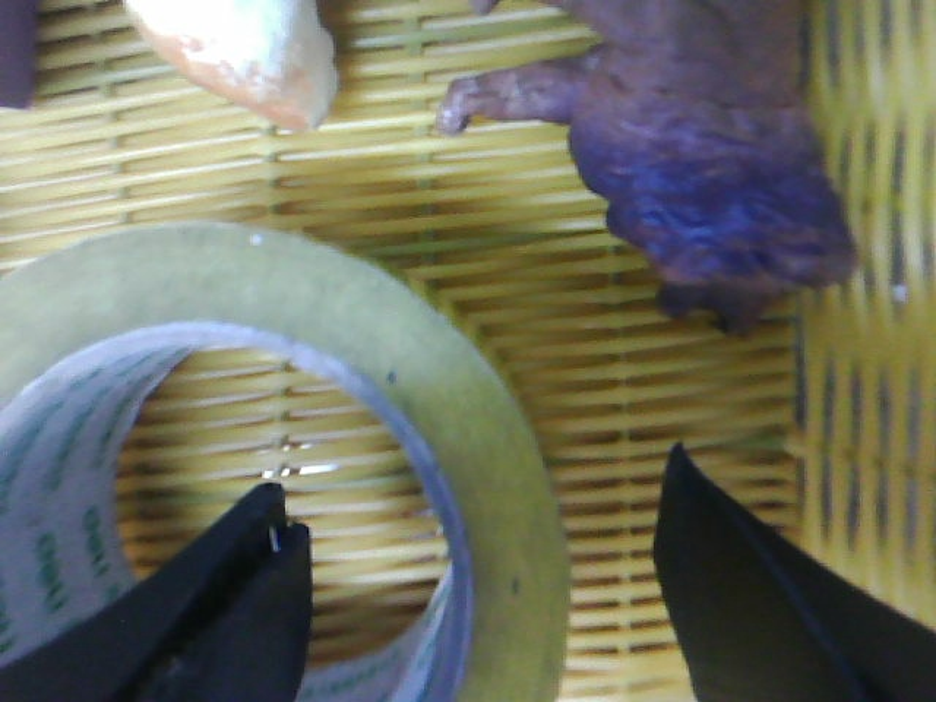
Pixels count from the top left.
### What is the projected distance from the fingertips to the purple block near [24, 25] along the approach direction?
6.1 cm from the fingertips.

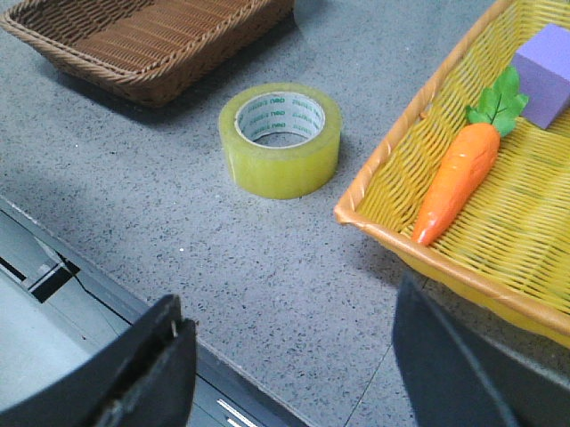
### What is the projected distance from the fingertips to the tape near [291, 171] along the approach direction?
25.7 cm from the fingertips.

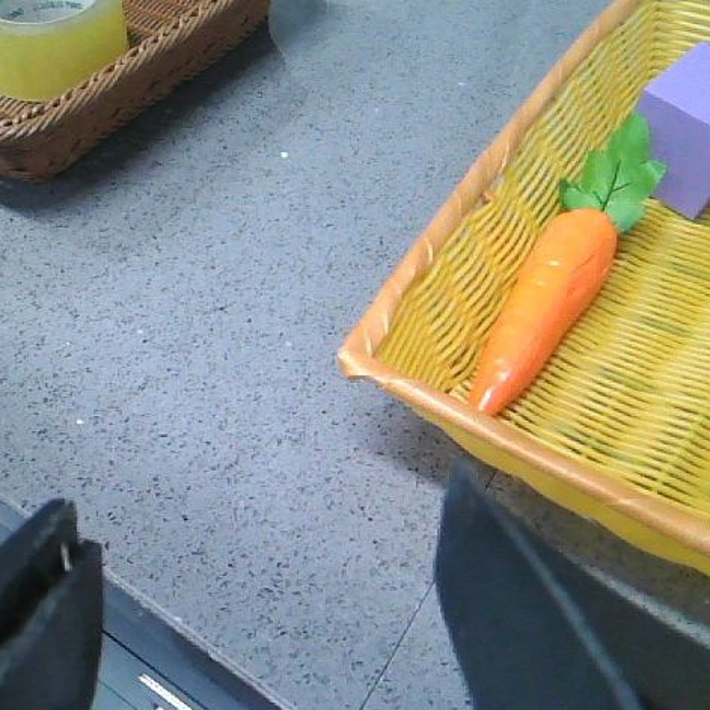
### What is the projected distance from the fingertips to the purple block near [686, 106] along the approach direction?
31.4 cm from the fingertips.

